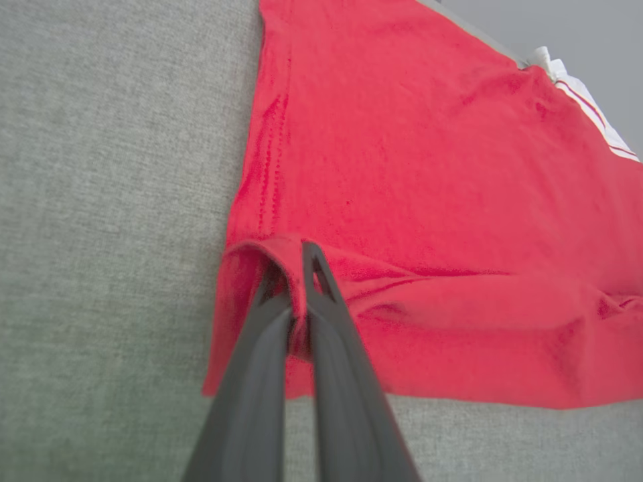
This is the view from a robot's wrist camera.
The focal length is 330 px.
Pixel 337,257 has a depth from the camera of 0.132 metres.
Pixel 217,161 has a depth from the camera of 0.121 metres.
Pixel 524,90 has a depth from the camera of 0.251 metres.
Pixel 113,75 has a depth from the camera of 0.112 metres.
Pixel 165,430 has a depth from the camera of 0.097 metres.
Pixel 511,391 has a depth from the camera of 0.168 metres.
